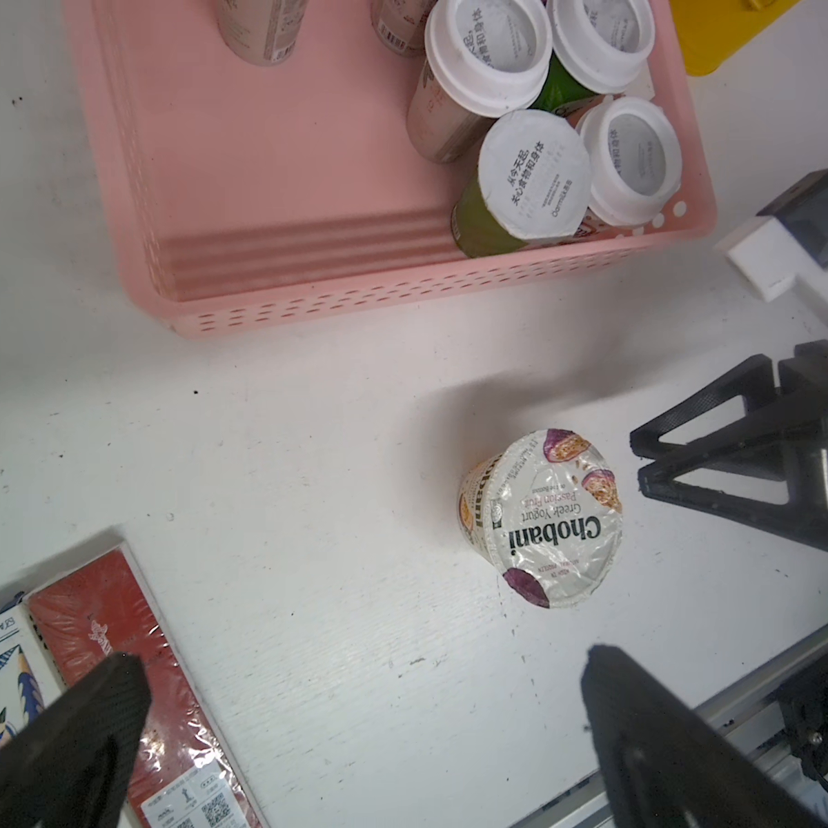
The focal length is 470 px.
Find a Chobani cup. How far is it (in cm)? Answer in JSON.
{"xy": [539, 501], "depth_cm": 24.5}
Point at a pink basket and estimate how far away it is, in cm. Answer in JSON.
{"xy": [277, 202], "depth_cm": 28.9}
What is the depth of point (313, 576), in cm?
27.7
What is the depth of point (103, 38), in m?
0.199
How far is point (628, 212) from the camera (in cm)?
27.7
